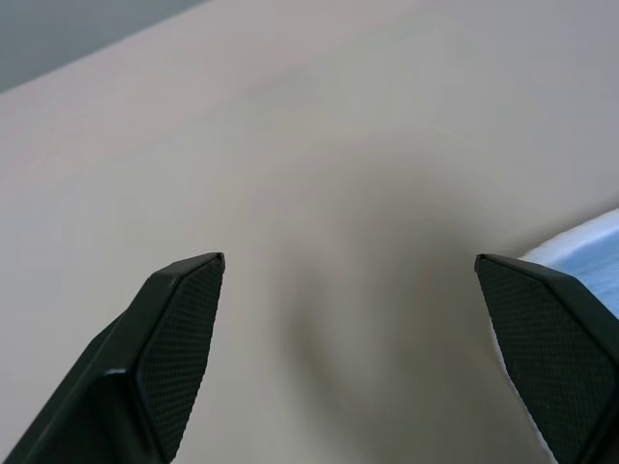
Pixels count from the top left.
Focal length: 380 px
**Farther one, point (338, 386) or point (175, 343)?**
Point (338, 386).

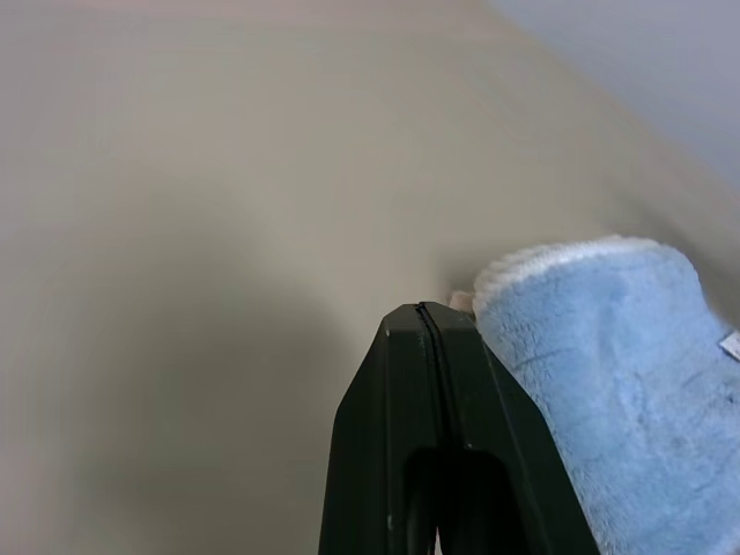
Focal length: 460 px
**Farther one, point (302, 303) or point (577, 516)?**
Point (302, 303).

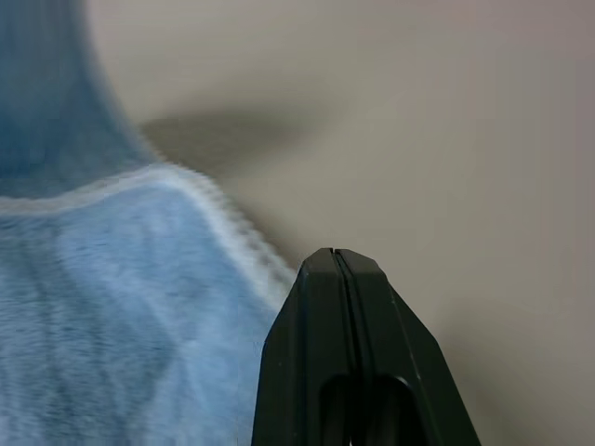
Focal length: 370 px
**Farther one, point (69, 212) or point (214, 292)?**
Point (69, 212).

